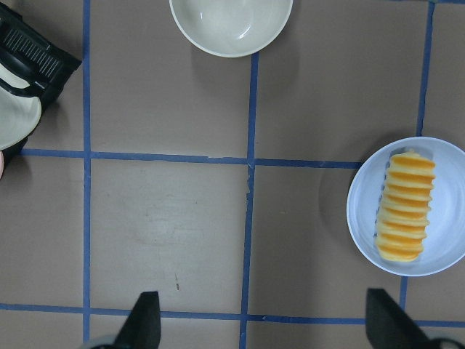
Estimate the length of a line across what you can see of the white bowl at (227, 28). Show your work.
True size ≈ 12.5 cm
Opposite edges: (179, 28), (282, 28)
Size in pixels = 282 - 179 = 103 px
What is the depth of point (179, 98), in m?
0.48
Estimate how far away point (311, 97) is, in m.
0.48
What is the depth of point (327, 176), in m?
0.49
